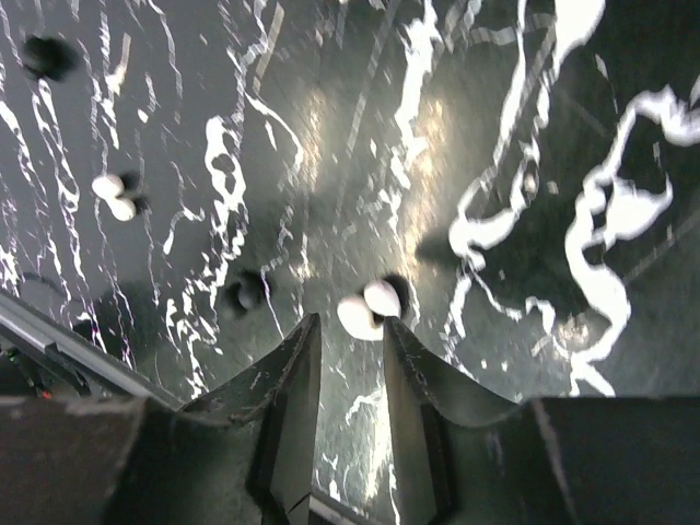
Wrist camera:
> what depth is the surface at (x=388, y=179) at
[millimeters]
It's roughly 169 mm from the lens.
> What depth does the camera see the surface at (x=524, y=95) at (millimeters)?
Roughly 135 mm from the viewpoint.
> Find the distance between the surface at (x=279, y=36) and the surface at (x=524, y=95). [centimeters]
Approximately 10.1 cm.
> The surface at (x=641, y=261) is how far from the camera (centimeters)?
Somewhere near 13.3 cm.
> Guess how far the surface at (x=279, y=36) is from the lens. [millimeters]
Close to 173 mm.
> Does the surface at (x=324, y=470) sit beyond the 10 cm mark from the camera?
yep
